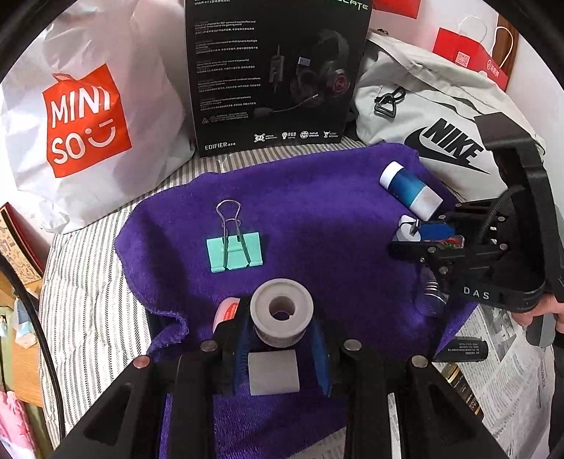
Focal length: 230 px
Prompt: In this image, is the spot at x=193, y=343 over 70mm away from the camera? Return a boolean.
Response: true

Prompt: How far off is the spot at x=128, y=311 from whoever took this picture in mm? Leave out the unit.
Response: 148

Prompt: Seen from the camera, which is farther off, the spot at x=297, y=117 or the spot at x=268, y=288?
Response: spot at x=297, y=117

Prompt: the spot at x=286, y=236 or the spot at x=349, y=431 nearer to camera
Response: spot at x=349, y=431

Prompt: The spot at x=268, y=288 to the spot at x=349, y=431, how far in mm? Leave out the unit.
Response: 72

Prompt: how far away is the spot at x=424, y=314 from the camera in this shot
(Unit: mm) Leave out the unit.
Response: 156

